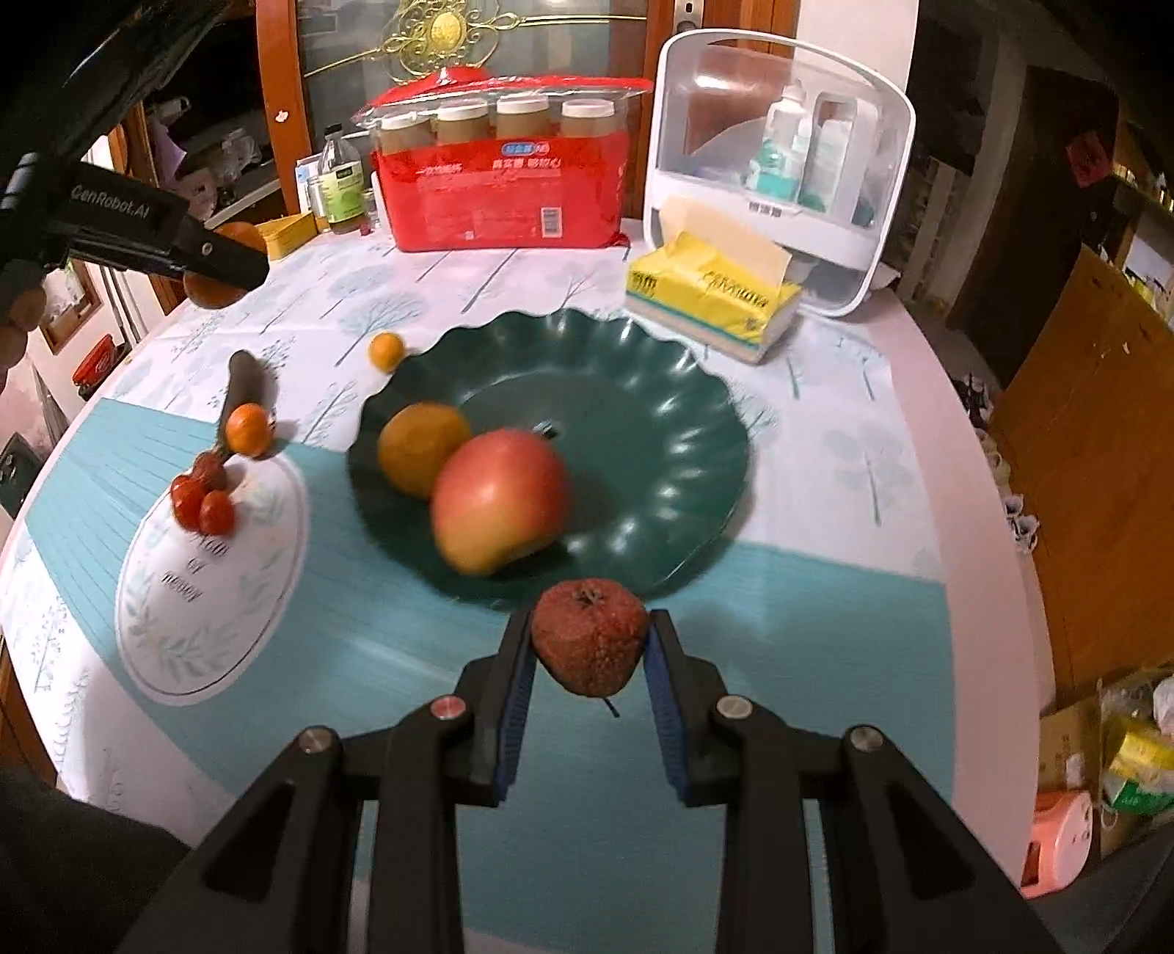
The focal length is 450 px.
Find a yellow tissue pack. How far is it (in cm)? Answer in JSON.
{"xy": [706, 293], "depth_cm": 32.2}
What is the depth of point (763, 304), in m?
0.31
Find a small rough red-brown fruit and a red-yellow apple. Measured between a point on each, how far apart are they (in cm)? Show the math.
Small rough red-brown fruit: at (589, 636), depth ~ 10.2 cm
Red-yellow apple: at (502, 502), depth ~ 18.2 cm
Offset in the image plane ~ 4.8 cm
Depth offset = 18.2 - 10.2 = 8.0 cm
Total distance = sqrt(offset in the image plane**2 + depth offset**2) = sqrt(4.8**2 + 8.0**2) = 9.3 cm
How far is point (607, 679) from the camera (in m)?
0.10
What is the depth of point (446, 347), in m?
0.31
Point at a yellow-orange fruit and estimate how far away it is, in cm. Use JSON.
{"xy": [423, 449], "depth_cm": 21.3}
